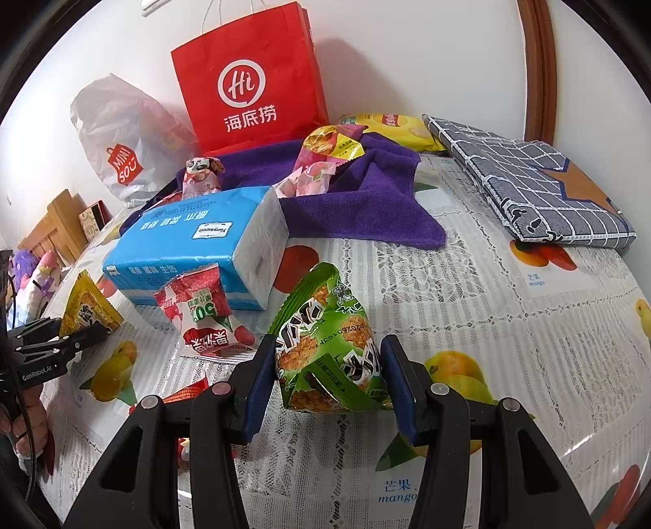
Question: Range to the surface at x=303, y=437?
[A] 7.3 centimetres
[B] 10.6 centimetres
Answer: [B]

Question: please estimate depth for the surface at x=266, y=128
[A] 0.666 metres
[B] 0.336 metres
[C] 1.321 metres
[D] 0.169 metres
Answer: [B]

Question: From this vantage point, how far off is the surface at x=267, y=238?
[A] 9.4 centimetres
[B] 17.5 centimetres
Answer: [B]

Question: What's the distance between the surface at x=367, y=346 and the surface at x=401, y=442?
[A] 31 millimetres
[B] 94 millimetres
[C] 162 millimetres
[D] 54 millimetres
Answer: [D]

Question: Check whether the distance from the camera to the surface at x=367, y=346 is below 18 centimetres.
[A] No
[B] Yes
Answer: [B]

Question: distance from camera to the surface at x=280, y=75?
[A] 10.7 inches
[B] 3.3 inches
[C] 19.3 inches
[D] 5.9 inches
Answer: [A]

